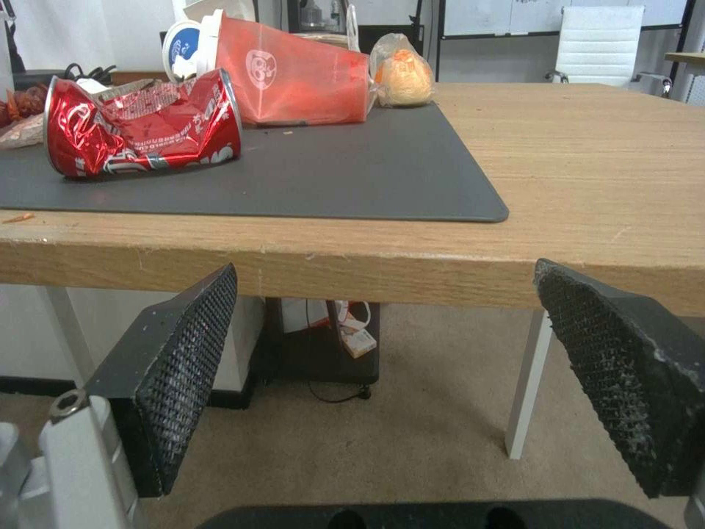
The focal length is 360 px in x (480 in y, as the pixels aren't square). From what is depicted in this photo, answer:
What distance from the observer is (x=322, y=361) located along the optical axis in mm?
1151

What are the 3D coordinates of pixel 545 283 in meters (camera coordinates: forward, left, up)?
(0.115, -0.063, -0.004)

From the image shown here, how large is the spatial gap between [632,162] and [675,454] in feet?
0.970

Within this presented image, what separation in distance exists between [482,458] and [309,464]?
0.492m

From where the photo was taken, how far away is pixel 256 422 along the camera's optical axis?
1.116 m

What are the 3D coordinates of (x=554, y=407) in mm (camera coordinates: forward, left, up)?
(1142, -655, -342)

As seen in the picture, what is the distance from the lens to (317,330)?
4.099ft

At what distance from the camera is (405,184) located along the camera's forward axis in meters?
0.244

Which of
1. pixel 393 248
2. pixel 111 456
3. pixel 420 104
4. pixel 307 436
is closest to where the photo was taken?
pixel 111 456

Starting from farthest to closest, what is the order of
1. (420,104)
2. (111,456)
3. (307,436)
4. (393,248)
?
(307,436)
(420,104)
(393,248)
(111,456)

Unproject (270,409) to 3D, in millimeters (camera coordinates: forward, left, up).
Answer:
(1144, 264, -345)

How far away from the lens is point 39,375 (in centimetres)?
116.8

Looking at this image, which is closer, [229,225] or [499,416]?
[229,225]

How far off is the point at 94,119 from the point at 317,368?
0.955 meters

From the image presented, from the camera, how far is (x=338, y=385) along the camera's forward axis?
1.206 meters

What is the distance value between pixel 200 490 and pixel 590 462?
3.585 ft

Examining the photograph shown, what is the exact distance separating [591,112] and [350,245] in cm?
45.7

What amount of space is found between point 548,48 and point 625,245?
271.2cm

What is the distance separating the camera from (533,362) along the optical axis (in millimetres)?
905

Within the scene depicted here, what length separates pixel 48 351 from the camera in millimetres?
1131

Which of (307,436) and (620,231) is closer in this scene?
(620,231)

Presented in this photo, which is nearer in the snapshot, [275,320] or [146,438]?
[146,438]

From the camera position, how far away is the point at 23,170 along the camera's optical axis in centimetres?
26.3
